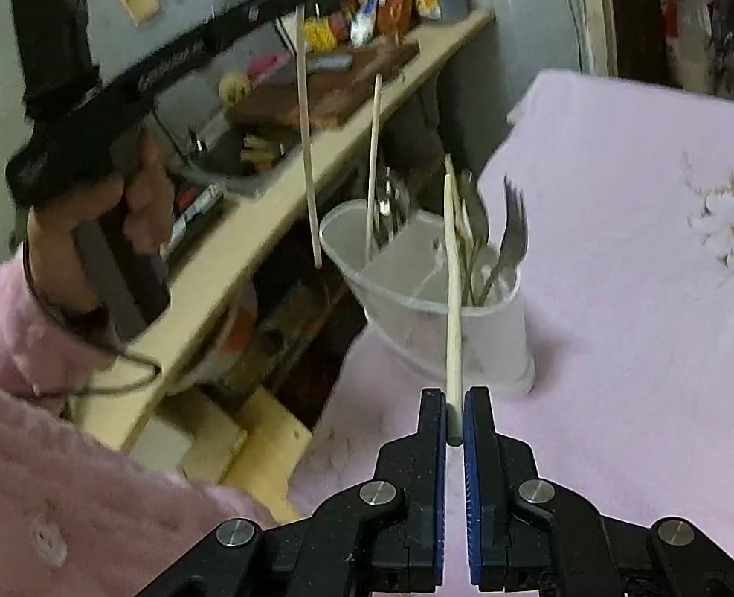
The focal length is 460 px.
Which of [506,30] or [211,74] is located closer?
[506,30]

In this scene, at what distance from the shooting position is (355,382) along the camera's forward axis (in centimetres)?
43.4

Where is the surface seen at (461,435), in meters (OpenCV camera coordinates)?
(0.024, 0.036, 0.115)

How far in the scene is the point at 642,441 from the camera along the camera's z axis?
0.980 feet

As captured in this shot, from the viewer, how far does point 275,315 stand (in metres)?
0.95

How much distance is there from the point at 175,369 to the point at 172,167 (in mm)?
494

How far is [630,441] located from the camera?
303 mm

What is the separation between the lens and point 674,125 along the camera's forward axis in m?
0.46

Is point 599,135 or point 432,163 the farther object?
point 432,163

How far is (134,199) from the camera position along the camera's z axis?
205 millimetres

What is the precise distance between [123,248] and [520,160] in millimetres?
471

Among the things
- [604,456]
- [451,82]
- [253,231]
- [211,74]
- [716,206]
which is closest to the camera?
[604,456]

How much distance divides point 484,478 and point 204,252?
0.67m

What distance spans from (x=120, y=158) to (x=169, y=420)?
806mm

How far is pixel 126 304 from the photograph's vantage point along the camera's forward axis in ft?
0.75

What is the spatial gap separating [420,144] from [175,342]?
82.8cm

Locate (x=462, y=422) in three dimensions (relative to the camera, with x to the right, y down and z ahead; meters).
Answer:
(0.024, 0.032, 0.114)

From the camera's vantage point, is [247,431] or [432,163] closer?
[247,431]

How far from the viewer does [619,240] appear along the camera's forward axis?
41.3 centimetres

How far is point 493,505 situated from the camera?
0.08m

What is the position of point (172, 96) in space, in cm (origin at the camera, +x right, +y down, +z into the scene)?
(-47.1, -45.5, 92.5)

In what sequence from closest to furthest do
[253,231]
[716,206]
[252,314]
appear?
1. [716,206]
2. [253,231]
3. [252,314]

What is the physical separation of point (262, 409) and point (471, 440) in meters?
0.86
